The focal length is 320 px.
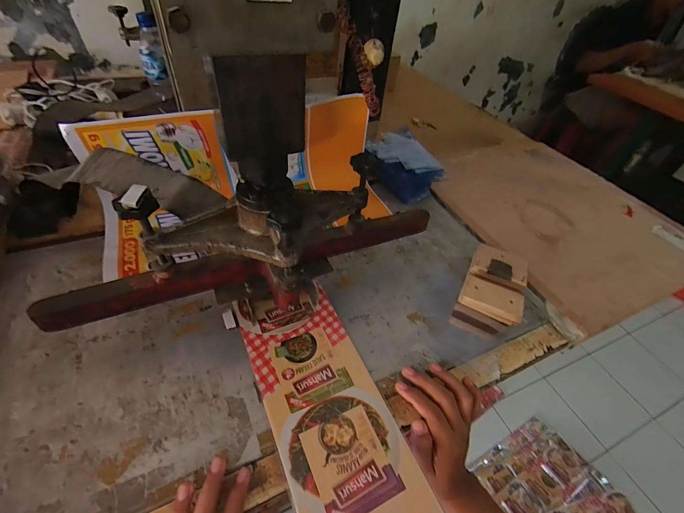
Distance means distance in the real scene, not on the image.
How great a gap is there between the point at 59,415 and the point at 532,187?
2.800ft

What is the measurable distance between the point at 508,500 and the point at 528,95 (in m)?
2.522

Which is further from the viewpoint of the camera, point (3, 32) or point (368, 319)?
point (3, 32)

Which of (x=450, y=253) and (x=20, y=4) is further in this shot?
(x=20, y=4)

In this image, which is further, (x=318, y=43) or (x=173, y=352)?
(x=173, y=352)

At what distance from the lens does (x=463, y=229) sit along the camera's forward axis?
1.993 ft

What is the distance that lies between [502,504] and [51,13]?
2.279 meters

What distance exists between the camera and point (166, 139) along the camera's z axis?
52.1 cm

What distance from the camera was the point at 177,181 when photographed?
0.392 meters

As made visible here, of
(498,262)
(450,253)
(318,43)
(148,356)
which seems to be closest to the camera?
(318,43)

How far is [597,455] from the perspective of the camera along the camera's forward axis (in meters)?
1.254

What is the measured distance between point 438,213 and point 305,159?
0.922ft

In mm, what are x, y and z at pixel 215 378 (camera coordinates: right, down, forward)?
(-145, 140, 372)

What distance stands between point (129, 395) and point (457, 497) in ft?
1.270

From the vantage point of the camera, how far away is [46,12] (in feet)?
3.817

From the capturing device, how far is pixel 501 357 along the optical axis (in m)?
0.431

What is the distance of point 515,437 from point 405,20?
196.9 centimetres

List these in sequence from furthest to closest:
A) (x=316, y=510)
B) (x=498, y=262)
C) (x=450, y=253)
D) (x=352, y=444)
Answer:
(x=450, y=253) > (x=498, y=262) > (x=352, y=444) > (x=316, y=510)

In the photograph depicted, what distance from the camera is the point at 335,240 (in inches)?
17.21

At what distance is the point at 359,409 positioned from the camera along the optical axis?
1.176ft

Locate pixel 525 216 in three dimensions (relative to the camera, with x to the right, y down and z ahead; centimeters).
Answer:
(36.6, -7.9, 64.5)

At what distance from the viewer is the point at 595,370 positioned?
4.877 ft

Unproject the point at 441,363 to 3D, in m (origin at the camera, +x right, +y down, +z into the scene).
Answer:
(0.126, 0.135, 0.407)
